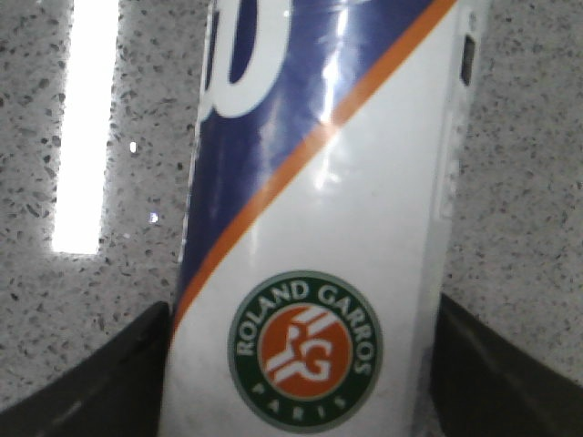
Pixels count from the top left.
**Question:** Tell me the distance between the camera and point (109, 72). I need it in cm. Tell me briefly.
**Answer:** Approximately 14.5 centimeters.

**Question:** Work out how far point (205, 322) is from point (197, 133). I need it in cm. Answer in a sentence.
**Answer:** My estimate is 3.6 centimeters.

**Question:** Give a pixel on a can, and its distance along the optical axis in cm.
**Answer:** (310, 182), 7.7 centimeters

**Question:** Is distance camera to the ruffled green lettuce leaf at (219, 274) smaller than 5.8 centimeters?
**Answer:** I don't see a ruffled green lettuce leaf.

